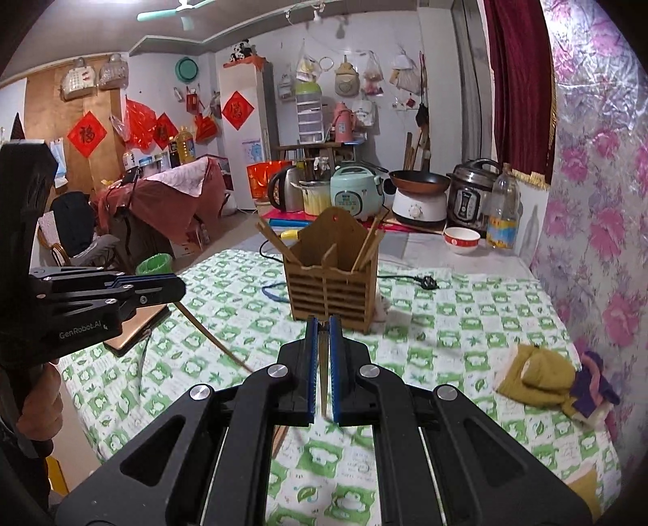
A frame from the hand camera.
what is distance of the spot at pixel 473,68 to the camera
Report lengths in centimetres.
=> The spot at pixel 473,68 sits about 139.8 cm away.
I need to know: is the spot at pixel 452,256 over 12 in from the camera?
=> yep
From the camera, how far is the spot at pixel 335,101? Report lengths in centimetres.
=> Somewhere near 213.0 cm.
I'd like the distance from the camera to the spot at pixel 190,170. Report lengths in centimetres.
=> The spot at pixel 190,170 sits about 162.2 cm away.
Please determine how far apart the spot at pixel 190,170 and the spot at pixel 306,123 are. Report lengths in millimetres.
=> Looks like 1099 mm.
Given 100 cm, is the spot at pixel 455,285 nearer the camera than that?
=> yep
